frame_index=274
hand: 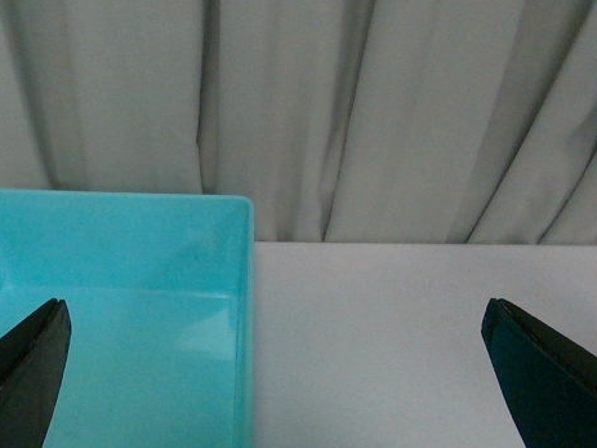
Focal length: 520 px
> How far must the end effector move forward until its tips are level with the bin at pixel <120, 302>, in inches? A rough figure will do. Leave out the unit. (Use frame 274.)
11
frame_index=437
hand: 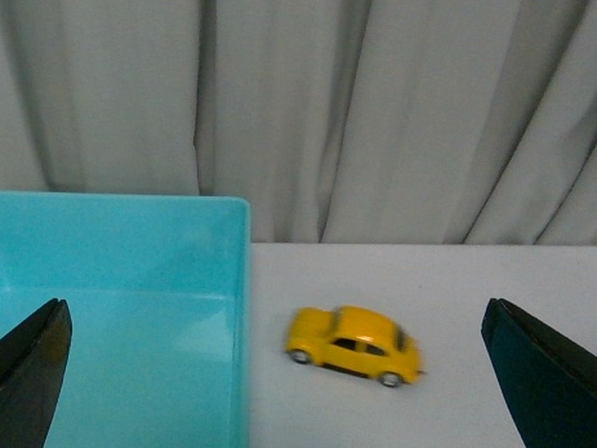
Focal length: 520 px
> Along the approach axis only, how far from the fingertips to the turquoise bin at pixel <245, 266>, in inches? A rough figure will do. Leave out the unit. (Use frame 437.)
8
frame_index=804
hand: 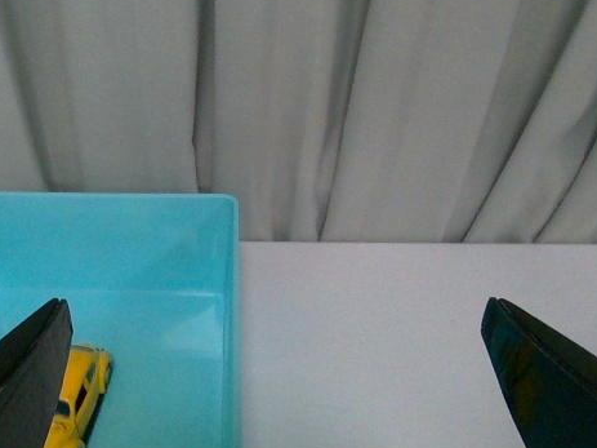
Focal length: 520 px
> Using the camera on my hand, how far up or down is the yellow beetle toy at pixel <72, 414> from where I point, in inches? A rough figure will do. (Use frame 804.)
down by 9
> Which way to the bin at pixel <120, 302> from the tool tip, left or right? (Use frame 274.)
left
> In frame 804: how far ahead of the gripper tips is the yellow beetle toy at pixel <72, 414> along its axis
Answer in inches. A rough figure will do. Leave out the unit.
5
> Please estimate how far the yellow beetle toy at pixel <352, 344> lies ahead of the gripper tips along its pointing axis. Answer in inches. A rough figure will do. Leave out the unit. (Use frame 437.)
8
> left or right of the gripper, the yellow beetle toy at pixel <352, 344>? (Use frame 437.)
right
